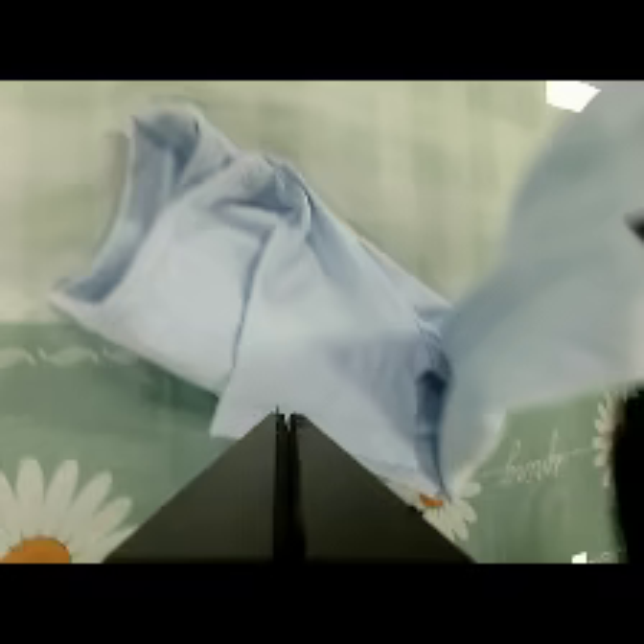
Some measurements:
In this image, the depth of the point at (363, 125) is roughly 52.4 centimeters.
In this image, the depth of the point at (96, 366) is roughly 37.6 centimeters.
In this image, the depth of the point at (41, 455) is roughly 35.2 centimeters.
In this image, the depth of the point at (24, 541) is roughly 34.2 centimeters.
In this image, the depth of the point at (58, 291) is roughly 36.7 centimeters.
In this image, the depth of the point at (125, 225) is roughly 39.5 centimeters.
